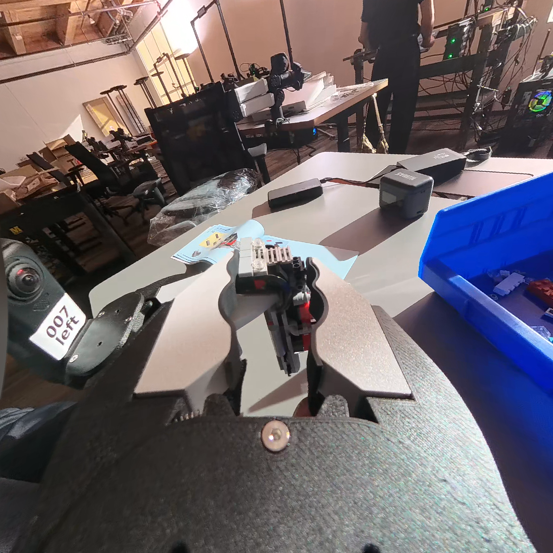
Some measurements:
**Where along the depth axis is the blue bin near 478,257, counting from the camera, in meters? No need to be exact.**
0.26 m

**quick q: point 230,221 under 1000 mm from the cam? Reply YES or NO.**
YES

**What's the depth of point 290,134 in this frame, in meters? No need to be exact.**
1.21 m

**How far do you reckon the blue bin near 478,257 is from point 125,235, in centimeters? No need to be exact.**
327 cm

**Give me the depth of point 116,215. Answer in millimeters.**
3365 mm

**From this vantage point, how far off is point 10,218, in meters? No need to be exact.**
1.29 m

